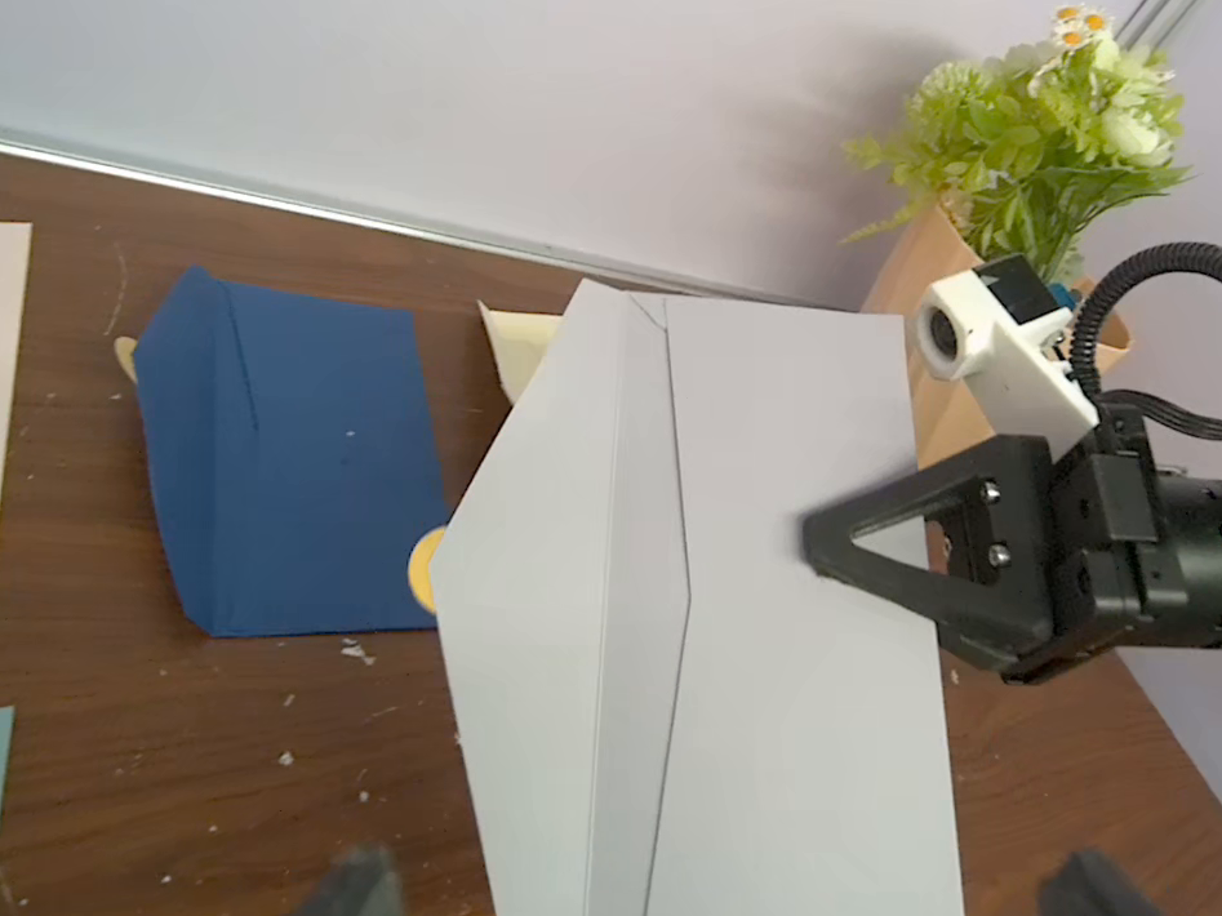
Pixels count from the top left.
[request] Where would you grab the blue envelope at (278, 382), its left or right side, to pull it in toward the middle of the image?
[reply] right
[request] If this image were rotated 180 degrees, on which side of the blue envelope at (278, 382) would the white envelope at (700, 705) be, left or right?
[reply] left
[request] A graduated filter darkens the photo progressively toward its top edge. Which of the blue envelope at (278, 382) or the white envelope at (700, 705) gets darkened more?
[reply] the blue envelope
